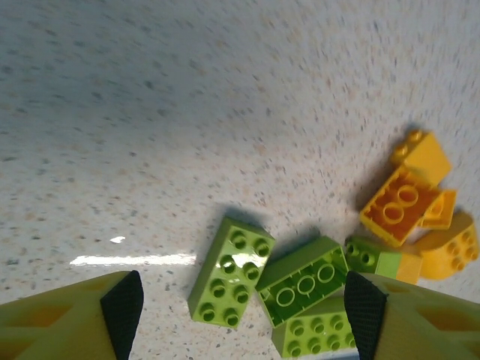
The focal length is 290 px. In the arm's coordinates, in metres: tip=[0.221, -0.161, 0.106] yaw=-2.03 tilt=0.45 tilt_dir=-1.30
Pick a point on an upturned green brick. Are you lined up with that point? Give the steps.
Upturned green brick: at (304, 281)
Where the gripper would land: (193, 208)
Offset right in the image ≈ 0.071 m
Offset up in the image ≈ -0.054 m
Image right, in the arm's axes = (cos(yaw), sin(yaw)) = (cos(-2.03), sin(-2.03)) = (-0.443, -0.896)
Image up, in the arm's axes = (-sin(yaw), cos(yaw)) = (0.896, -0.443)
Move = offset right · image right + offset up · image up = 0.071 · (-0.443, -0.896) + (-0.054) · (0.896, -0.443) = (-0.080, -0.040) m
Goal = tip + move = (0.221, -0.161) + (-0.080, -0.040) = (0.141, -0.201) m
Distance to move = √((-0.080)² + (-0.040)²) = 0.089 m
Lined up (within 0.02 m)? 0.089 ≥ 0.02, so no
